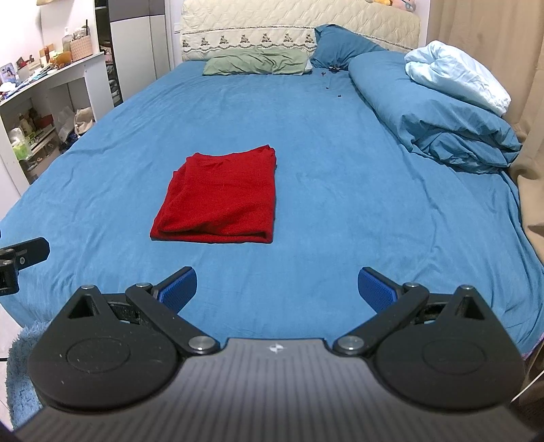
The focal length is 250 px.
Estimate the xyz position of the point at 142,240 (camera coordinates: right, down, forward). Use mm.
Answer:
(-235, 41, 405)

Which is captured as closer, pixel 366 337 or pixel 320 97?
pixel 366 337

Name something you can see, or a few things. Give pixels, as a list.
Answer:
- beige curtain [510,51]

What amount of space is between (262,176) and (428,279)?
0.390 m

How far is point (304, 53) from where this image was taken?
1.394 m

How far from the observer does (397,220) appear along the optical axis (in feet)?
1.574

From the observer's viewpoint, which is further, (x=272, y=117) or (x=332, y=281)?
(x=272, y=117)

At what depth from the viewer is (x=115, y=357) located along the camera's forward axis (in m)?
0.046

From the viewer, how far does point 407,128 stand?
0.688m

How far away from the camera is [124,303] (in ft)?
0.257

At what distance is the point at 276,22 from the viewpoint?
142.8 cm

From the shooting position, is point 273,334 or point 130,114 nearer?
point 273,334

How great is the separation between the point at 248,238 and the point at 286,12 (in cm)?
179.2

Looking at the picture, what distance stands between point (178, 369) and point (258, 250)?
14.23 inches

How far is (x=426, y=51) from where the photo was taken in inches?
26.48

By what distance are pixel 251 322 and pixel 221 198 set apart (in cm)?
25.3

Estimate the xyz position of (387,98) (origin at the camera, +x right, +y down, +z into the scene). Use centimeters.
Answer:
(40.0, -42.5, 77.4)

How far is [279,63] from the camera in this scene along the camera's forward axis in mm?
1325
